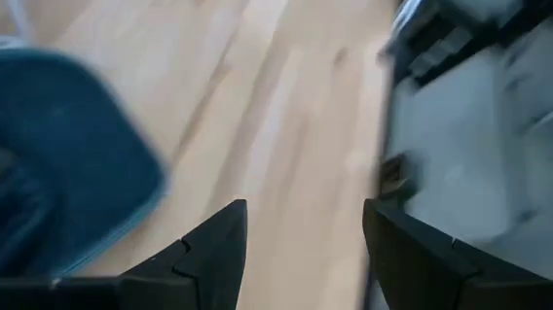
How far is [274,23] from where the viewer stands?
1.401 ft

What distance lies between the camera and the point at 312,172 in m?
0.364

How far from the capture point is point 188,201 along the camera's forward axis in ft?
0.961

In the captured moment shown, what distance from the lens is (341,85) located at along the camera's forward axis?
44.0cm

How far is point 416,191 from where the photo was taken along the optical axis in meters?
0.355

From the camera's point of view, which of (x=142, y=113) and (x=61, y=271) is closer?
(x=61, y=271)

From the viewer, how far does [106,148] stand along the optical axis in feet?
0.879

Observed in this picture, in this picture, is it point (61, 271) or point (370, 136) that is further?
point (370, 136)

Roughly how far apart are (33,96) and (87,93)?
37 millimetres

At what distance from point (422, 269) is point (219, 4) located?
15.98 inches

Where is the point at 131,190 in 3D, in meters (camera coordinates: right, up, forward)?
(-0.119, -0.030, 0.257)

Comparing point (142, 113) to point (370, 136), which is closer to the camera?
point (142, 113)

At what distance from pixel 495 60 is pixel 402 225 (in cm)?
79.9

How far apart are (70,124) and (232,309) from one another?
0.801 feet

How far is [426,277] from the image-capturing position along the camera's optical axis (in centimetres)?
6.9

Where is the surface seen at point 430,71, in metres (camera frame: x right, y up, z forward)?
(0.368, 0.200, 0.749)

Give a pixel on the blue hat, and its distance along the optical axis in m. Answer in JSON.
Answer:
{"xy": [40, 161], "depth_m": 0.240}

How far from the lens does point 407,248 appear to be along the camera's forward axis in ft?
0.253
